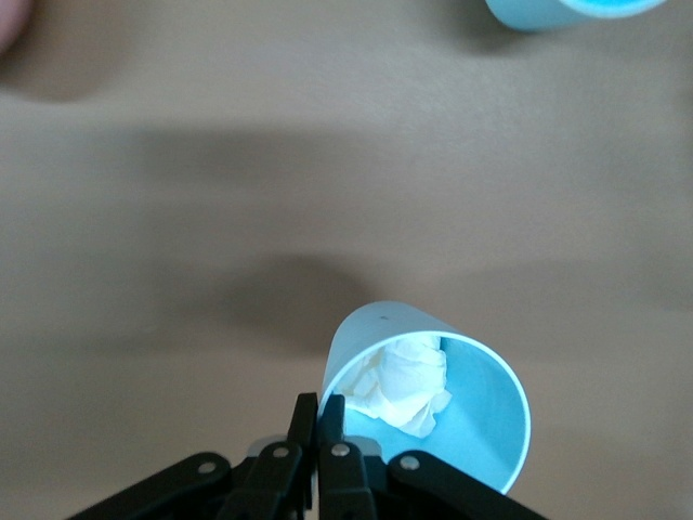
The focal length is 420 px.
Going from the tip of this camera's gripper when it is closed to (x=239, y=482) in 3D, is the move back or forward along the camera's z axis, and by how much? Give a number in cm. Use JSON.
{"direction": "back", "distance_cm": 5.3}

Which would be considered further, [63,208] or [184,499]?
[63,208]

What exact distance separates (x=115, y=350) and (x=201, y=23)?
219 millimetres

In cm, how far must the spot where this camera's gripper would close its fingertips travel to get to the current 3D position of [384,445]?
5.5

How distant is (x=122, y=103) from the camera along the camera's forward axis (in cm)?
24.0

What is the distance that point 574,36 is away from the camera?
231 mm

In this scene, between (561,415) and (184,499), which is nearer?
(184,499)

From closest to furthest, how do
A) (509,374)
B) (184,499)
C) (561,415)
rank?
1. (184,499)
2. (509,374)
3. (561,415)

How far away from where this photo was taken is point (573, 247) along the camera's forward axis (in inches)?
10.66

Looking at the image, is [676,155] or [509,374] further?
[676,155]

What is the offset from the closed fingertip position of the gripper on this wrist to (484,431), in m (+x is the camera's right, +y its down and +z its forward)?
(0.069, 0.013, 0.015)

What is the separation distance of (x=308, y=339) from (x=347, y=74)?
0.17 meters

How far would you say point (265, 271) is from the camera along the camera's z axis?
0.27 m

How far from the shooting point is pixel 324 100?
241mm

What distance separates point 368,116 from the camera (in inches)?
9.60

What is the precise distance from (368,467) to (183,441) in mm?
252

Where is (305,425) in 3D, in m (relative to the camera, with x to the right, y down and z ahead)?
(-0.014, 0.053, 0.135)

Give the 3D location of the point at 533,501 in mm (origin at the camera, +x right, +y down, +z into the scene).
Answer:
(151, 197, 341)

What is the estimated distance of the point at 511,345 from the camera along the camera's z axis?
293 millimetres

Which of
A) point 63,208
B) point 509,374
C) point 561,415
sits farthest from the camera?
point 561,415

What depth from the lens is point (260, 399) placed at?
305 millimetres

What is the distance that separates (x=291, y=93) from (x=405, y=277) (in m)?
0.13

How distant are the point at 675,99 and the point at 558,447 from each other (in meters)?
0.26

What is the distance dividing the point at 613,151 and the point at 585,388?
6.69 inches

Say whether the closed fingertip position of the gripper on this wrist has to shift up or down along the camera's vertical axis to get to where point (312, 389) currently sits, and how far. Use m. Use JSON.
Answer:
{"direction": "down", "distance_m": 0.033}

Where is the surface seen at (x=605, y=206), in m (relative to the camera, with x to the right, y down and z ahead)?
(0.162, -0.035, 0.262)

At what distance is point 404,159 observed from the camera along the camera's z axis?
25.2 centimetres
